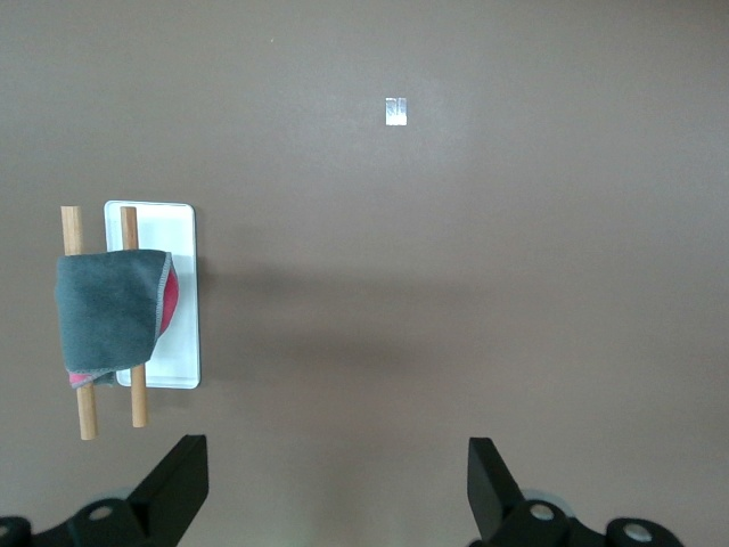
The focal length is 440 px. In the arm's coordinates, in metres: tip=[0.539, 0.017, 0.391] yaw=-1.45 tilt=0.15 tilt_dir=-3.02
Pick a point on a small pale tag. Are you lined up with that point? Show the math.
Small pale tag: pixel (398, 112)
Going straight down, the gripper lands at: (359, 254)
Error right in the picture ≈ 0.049 m
Error up in the picture ≈ 0.166 m
Picture right, in the arm's axes = (cos(yaw), sin(yaw)) = (cos(-1.45), sin(-1.45)) = (0.121, -0.993)
Picture up, in the arm's axes = (-sin(yaw), cos(yaw)) = (0.993, 0.121)
Move = error right * picture right + error up * picture up = 0.049 * (0.121, -0.993) + 0.166 * (0.993, 0.121) = (0.171, -0.029) m
Goal = tip + move = (0.539, 0.017) + (0.171, -0.029) = (0.710, -0.012) m
Length of the move = sqrt(0.171^2 + (-0.029)^2) = 0.173 m
Lined up (within 0.02 m)? 0.173 >= 0.02, so no
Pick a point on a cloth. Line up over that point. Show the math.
Cloth: pixel (109, 315)
Going straight down, the gripper lands at: (359, 254)
Error right in the picture ≈ -0.243 m
Error up in the picture ≈ -0.032 m
Picture right, in the arm's axes = (cos(yaw), sin(yaw)) = (cos(-1.45), sin(-1.45)) = (0.121, -0.993)
Picture up, in the arm's axes = (-sin(yaw), cos(yaw)) = (0.993, 0.121)
Move = error right * picture right + error up * picture up = -0.243 * (0.121, -0.993) + (-0.032) * (0.993, 0.121) = (-0.061, 0.237) m
Goal = tip + move = (0.539, 0.017) + (-0.061, 0.237) = (0.478, 0.254) m
Length of the move = sqrt((-0.061)^2 + 0.237^2) = 0.245 m
Lined up to begin with (within 0.02 m)? 0.245 >= 0.02, so no
